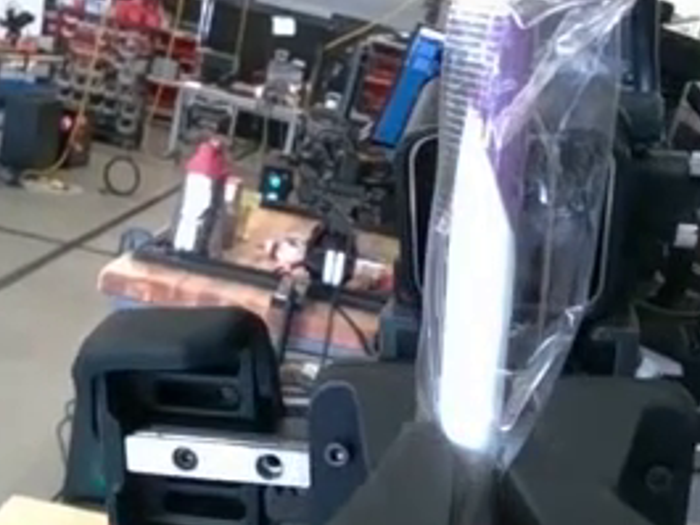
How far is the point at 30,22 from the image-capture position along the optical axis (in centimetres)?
489.7

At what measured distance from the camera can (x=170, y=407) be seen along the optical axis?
20.7 centimetres

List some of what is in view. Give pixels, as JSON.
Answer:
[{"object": "clear wrapper", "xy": [497, 199]}]

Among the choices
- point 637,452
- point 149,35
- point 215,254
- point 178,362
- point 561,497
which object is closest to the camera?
point 561,497

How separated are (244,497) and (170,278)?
1499 mm

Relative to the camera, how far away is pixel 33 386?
2.984 meters

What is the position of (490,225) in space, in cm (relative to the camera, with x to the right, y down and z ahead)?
(1.6, -0.4, 9.7)

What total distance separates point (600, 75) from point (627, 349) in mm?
101

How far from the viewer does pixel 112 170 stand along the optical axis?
502.4 centimetres

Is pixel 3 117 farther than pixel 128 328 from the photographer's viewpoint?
Yes

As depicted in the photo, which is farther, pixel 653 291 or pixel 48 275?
pixel 48 275

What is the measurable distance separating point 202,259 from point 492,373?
1.738 metres

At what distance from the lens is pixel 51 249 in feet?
15.028

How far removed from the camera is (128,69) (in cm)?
488.8

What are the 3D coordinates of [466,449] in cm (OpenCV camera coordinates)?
(1.3, 2.2, 9.6)

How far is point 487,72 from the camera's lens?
0.315 ft

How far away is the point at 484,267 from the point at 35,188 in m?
5.734

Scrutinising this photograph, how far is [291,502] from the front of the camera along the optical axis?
0.201 meters
